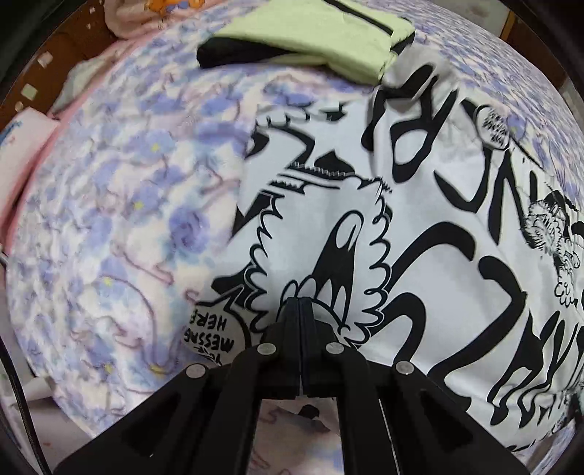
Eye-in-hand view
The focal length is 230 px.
**Question:** Give the depth of the surface at (339, 316) relative to the camera.
**Answer:** ~4.7 in

**Question:** Who's closer to the camera, the blue-and-white floral blanket located at (120, 219) or the large white garment located at (420, 227)?
**Answer:** The large white garment

**Question:** Give me the depth of the surface at (276, 288).
**Answer:** ~5.0 in

**Question:** Between the surface at (174, 97) and the surface at (352, 116), what's closest to the camera?
**Answer:** The surface at (352, 116)

**Question:** depth of the surface at (134, 352)
**Answer:** ~5.4 in

**Question:** Report the point-to-point distance between the blue-and-white floral blanket located at (120, 219) and the surface at (352, 116).
**Answer:** ~9.4 in

**Question:** Estimate depth: the surface at (360, 317).
**Answer:** ~4.6 in

